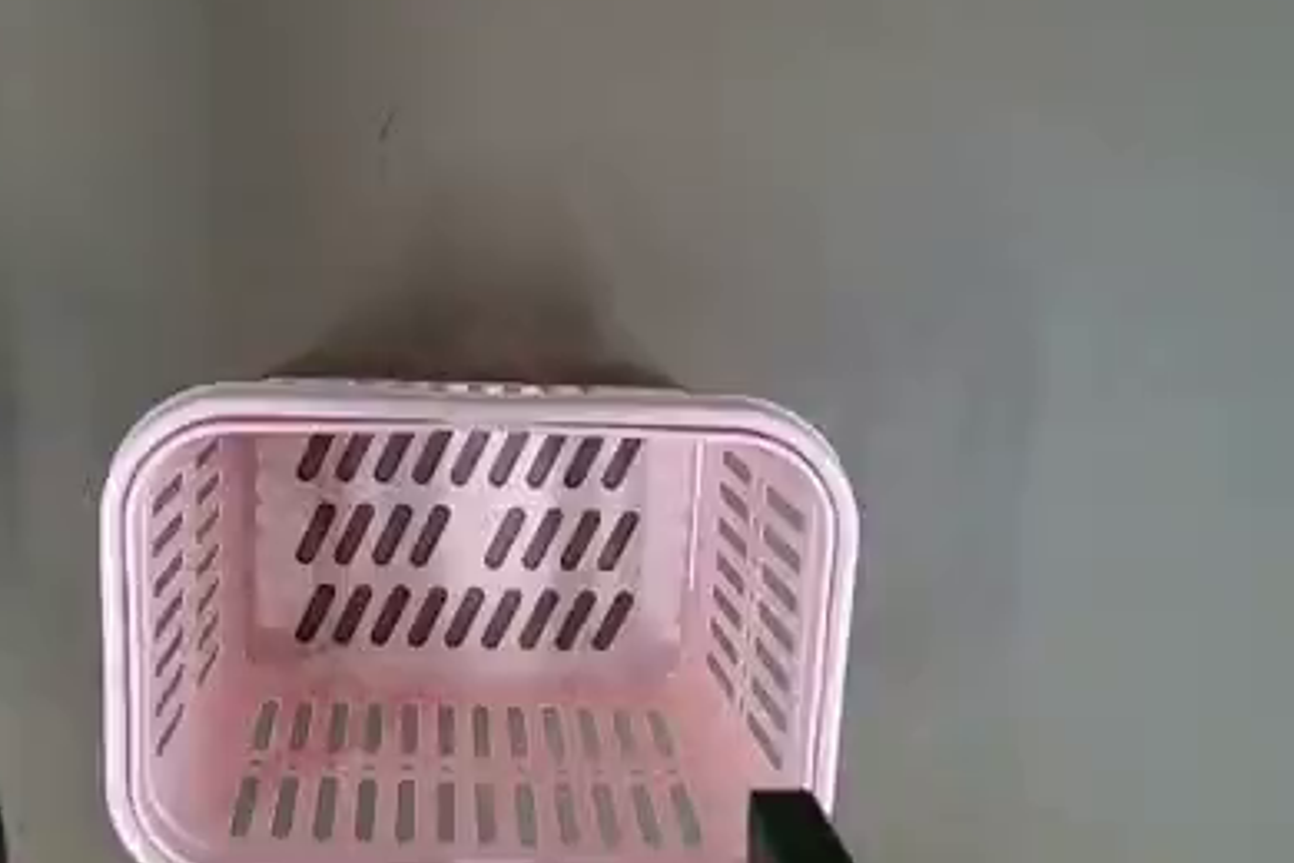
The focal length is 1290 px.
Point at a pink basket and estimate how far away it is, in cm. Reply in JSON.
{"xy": [459, 645], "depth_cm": 63.2}
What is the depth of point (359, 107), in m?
0.587
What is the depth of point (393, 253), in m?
0.599
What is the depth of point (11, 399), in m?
0.610
